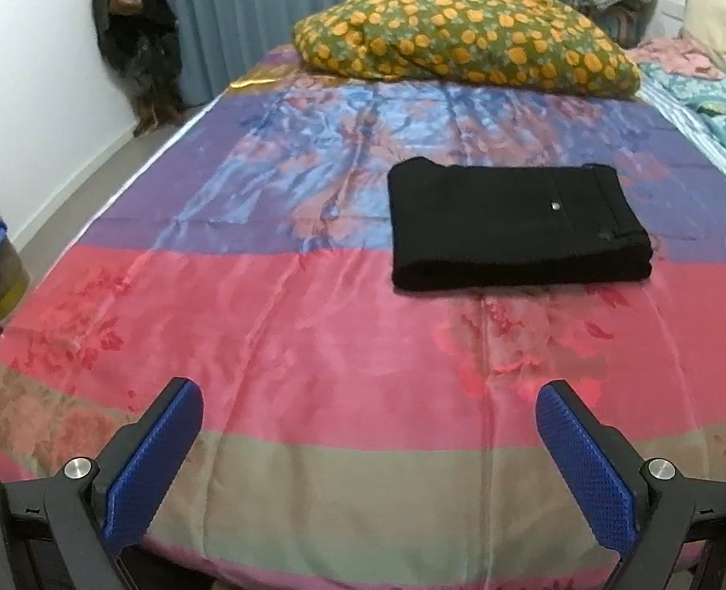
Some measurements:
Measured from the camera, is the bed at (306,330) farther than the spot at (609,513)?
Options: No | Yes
Yes

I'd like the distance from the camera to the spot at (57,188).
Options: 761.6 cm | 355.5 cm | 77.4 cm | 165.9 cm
165.9 cm

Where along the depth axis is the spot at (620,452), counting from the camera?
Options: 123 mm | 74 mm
74 mm

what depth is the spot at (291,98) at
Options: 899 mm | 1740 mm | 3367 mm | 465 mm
899 mm

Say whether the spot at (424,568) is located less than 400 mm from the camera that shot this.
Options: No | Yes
Yes

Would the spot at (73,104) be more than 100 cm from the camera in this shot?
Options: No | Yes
Yes

